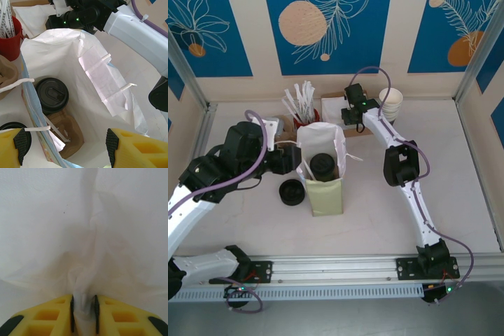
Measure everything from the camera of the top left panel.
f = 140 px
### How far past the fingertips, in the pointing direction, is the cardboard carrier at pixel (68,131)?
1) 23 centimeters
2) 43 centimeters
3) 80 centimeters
1

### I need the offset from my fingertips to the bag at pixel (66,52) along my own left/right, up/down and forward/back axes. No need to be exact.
0 centimeters to the right, 0 centimeters up, 24 centimeters forward

